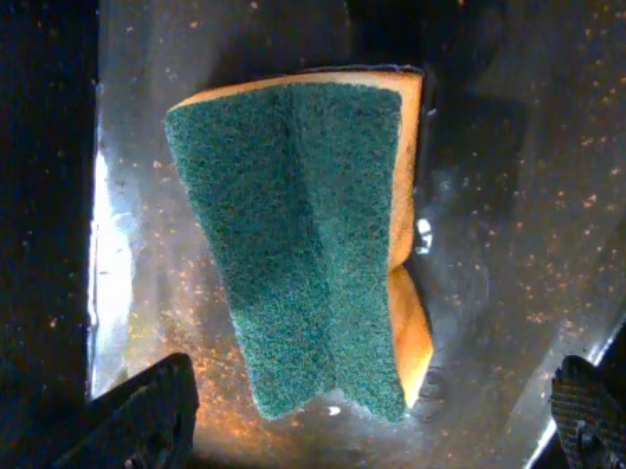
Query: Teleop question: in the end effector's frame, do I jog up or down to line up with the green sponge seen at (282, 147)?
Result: Go up.
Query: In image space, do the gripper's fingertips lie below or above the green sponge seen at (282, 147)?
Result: In the picture, the gripper's fingertips are below the green sponge seen at (282, 147).
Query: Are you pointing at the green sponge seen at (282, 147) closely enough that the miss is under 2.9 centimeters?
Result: no
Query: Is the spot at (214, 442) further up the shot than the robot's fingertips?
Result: No.
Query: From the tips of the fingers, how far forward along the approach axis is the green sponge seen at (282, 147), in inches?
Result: Estimated 0.9 inches.
